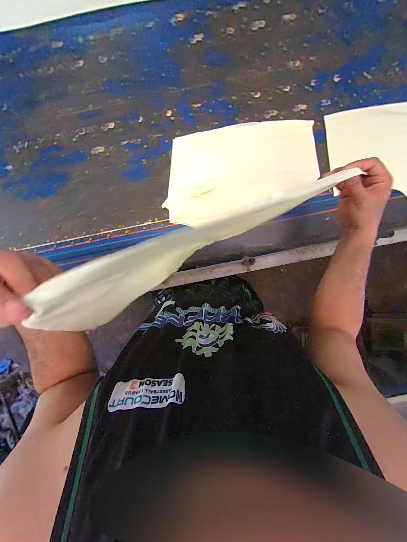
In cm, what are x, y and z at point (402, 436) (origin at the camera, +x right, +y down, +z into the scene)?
(23.0, 19.1, 21.8)

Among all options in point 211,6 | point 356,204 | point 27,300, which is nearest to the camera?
point 27,300

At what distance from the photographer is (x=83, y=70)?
469mm

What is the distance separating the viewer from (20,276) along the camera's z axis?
18.9 cm

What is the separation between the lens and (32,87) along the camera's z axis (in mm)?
481

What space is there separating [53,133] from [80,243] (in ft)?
0.94

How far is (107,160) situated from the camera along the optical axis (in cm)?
49.8

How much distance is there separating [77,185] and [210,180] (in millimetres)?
354

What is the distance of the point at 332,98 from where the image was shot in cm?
47.7

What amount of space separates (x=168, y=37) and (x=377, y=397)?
2.767 feet

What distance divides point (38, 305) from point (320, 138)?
679 millimetres

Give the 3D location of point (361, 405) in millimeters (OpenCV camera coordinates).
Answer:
(215, 184, 257)

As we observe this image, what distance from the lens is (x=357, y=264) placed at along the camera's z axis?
0.38 meters

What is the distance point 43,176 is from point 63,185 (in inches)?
2.21

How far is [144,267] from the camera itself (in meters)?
0.32

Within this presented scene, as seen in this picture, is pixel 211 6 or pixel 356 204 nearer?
pixel 356 204

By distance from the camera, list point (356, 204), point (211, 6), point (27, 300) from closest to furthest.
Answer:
point (27, 300) < point (356, 204) < point (211, 6)

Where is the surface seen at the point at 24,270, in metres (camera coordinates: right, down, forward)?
(-0.183, -0.001, 0.192)

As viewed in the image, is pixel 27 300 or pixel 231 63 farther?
pixel 231 63

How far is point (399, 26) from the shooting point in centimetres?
46.3

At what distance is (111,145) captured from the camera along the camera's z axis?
49.2 cm

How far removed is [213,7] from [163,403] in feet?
2.71

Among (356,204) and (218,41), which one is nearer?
(356,204)
